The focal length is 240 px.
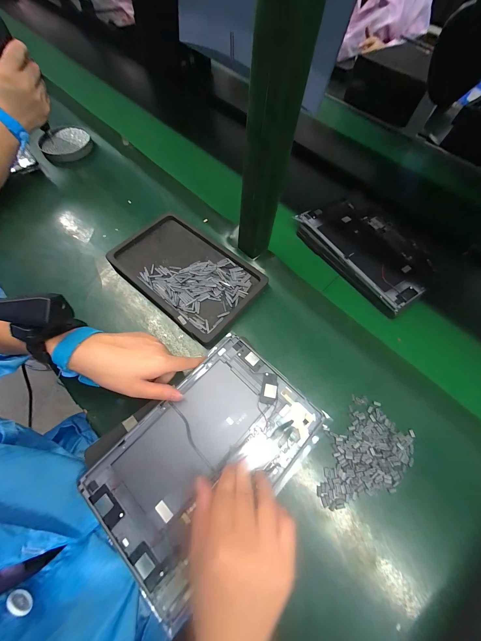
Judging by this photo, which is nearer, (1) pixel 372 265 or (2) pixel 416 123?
(1) pixel 372 265

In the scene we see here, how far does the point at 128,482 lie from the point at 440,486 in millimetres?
379

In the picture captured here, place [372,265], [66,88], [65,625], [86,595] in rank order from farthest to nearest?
[66,88] → [372,265] → [86,595] → [65,625]

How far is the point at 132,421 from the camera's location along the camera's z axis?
305 mm

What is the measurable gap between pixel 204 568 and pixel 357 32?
1.421 meters

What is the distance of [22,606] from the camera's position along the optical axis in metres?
0.180

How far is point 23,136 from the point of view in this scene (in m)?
0.440

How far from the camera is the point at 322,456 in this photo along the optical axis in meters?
0.316

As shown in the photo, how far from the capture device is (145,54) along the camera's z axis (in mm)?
776

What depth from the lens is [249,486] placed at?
0.765 ft

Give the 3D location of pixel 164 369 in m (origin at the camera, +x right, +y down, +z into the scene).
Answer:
(-0.091, 0.058, 0.285)

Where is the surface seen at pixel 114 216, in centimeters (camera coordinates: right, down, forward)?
(-25.4, -21.0, 48.4)

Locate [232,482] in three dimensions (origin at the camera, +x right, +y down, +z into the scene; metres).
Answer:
(-0.008, 0.161, 0.237)

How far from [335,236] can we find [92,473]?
0.534 m

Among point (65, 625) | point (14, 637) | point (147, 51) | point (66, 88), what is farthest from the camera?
point (147, 51)

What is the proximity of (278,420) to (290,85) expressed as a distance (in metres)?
0.361

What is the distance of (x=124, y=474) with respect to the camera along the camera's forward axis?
10.85 inches

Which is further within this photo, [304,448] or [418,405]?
[418,405]

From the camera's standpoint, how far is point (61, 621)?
0.189 m

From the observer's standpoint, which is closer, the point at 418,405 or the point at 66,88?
the point at 418,405

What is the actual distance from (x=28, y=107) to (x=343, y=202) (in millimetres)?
614

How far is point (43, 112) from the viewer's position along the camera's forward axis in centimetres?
44.7

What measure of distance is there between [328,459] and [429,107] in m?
0.873
